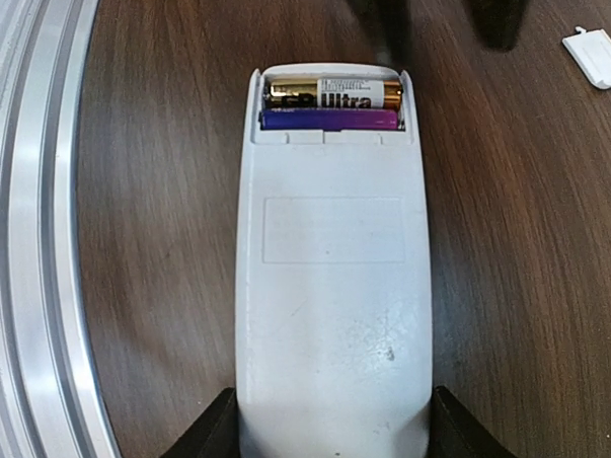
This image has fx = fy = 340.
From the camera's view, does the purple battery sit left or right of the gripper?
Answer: left
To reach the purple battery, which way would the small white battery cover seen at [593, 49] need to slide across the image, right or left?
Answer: left
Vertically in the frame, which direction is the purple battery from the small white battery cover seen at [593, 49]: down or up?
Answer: down
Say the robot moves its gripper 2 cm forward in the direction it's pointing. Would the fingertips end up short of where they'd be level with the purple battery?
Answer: yes
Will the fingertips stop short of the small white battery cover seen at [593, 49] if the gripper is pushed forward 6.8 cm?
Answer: yes
